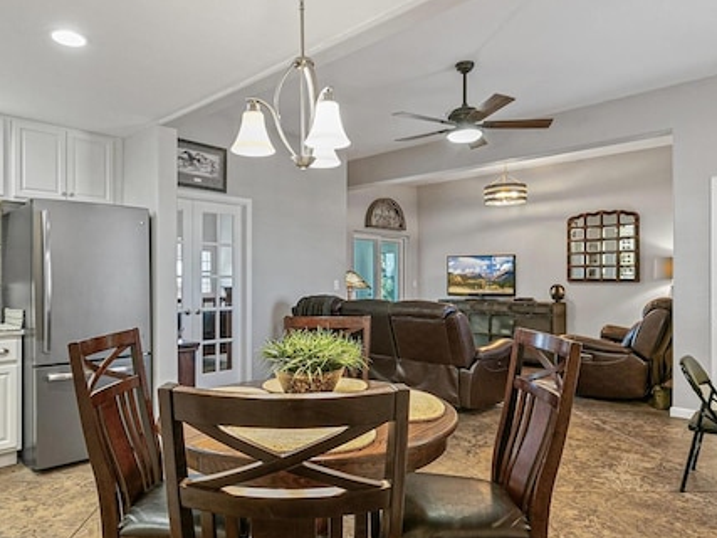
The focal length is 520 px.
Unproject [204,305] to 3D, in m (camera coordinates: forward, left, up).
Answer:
(4.88, 1.49, -0.35)

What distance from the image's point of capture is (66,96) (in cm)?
319

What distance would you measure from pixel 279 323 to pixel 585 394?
3.26 meters

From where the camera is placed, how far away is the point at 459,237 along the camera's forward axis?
359 inches

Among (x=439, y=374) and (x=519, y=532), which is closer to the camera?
(x=519, y=532)

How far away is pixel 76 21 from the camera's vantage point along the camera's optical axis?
235cm

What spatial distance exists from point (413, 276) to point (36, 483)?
23.8 ft

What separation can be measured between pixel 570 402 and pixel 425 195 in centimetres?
818

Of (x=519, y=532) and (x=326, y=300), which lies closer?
(x=519, y=532)

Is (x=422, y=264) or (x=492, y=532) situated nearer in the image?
(x=492, y=532)

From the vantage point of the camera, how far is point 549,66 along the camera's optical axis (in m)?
4.21

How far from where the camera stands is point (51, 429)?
3.17 metres

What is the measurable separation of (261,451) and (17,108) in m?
3.45

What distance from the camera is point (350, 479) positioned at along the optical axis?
3.34 ft

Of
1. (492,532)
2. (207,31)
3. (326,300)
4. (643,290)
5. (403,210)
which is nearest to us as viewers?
(492,532)

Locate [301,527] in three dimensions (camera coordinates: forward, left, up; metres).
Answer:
(1.01, 0.12, -0.51)

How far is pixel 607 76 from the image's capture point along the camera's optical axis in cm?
447

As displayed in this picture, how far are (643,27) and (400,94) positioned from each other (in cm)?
189

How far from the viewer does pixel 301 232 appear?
5756mm

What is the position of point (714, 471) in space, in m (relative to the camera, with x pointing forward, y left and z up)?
(3.39, -2.21, -1.27)

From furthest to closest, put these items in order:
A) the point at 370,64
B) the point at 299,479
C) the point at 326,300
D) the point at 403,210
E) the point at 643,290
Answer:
the point at 403,210
the point at 643,290
the point at 326,300
the point at 370,64
the point at 299,479

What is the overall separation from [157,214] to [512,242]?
6.23 m

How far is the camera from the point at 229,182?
5052 millimetres
